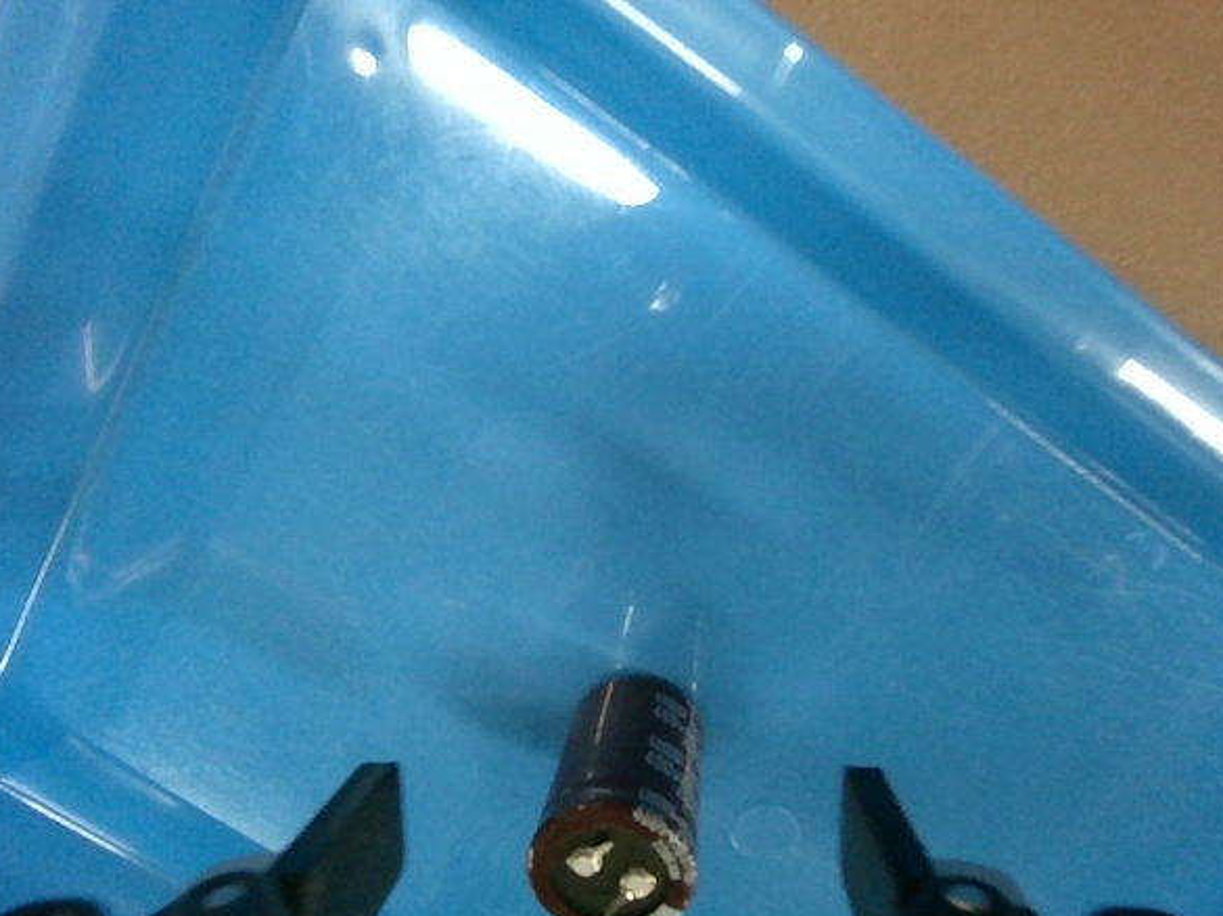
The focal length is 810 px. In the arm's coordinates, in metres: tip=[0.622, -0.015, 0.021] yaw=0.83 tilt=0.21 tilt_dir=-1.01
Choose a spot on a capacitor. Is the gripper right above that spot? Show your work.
Capacitor: at (626, 795)
Spot straight below the gripper: (620, 817)
Error right in the image ~ 0.004 m
Error up in the image ~ 0.017 m
Image right, in the arm's axes = (cos(yaw), sin(yaw)) = (cos(0.83), sin(0.83)) = (0.675, 0.738)
Image up, in the arm's axes = (-sin(yaw), cos(yaw)) = (-0.738, 0.675)
Move = error right * image right + error up * image up = 0.004 * (0.675, 0.738) + 0.017 * (-0.738, 0.675) = (-0.010, 0.014) m
New position = tip + move = (0.622, -0.015) + (-0.010, 0.014) = (0.612, -0.001) m
Distance to move = sqrt((-0.010)**2 + 0.014**2) = 0.017 m
Lined up (within 0.02 m)? 0.017 < 0.02, so yes
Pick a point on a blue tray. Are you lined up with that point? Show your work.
Blue tray: at (626, 314)
Spot straight below the gripper: (620, 817)
Error right in the image ~ 0.003 m
Error up in the image ~ 0.098 m
Image right, in the arm's axes = (cos(yaw), sin(yaw)) = (cos(0.83), sin(0.83)) = (0.675, 0.738)
Image up, in the arm's axes = (-sin(yaw), cos(yaw)) = (-0.738, 0.675)
Move = error right * image right + error up * image up = 0.003 * (0.675, 0.738) + 0.098 * (-0.738, 0.675) = (-0.070, 0.068) m
New position = tip + move = (0.622, -0.015) + (-0.070, 0.068) = (0.552, 0.053) m
Distance to move = sqrt((-0.070)**2 + 0.068**2) = 0.098 m
Lined up (within 0.02 m)? 0.098 >= 0.02, so no
